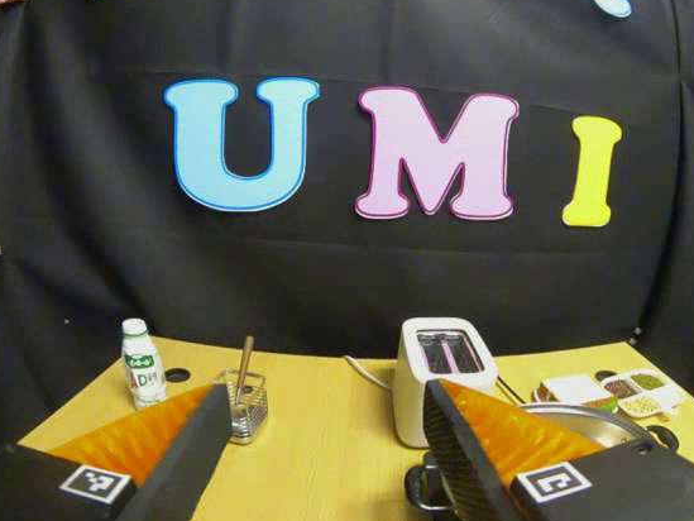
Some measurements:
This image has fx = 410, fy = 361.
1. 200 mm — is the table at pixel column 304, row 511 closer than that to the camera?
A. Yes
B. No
B. No
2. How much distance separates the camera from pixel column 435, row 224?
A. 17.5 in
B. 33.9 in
B. 33.9 in
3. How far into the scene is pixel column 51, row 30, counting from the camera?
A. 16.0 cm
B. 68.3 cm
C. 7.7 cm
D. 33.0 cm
B. 68.3 cm
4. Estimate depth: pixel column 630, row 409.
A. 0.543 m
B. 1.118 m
A. 0.543 m
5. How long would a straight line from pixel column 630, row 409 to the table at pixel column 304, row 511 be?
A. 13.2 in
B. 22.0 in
B. 22.0 in
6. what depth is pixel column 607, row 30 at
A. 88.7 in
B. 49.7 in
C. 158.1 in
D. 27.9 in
D. 27.9 in
